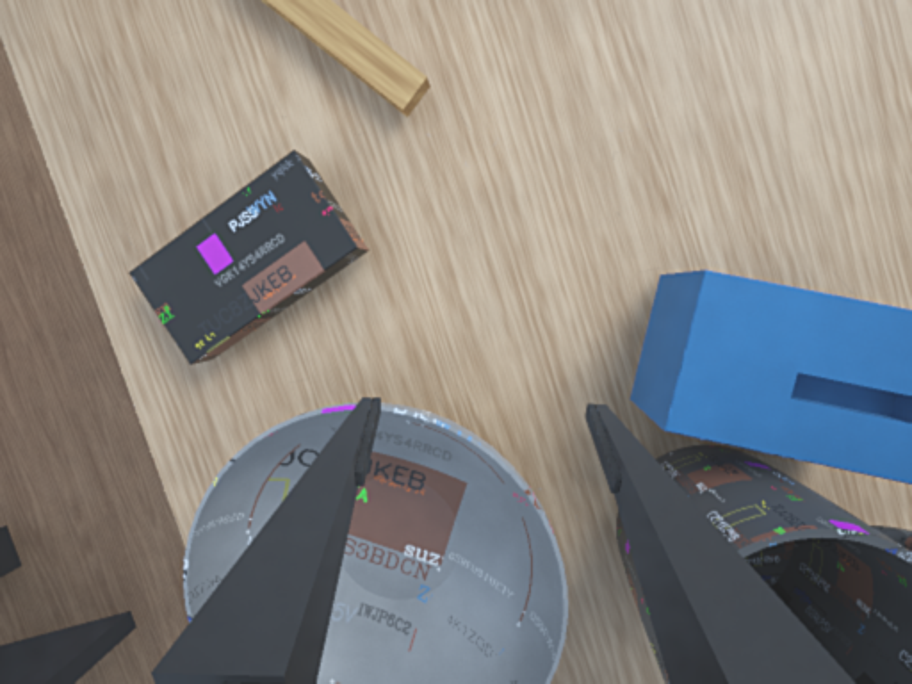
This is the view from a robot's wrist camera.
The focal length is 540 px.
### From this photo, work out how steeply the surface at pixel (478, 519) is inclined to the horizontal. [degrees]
29°.

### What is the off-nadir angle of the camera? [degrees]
8°.

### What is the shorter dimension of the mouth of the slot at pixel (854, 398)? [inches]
0.4 in.

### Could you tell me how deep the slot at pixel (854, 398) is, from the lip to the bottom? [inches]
0.5 in.

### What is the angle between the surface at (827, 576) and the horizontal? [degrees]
88°.

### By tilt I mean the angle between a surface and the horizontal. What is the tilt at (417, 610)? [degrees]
28°.

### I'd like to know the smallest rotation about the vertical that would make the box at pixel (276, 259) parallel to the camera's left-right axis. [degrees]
33°.

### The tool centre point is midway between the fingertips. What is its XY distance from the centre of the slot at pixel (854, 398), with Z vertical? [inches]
5.6 in.

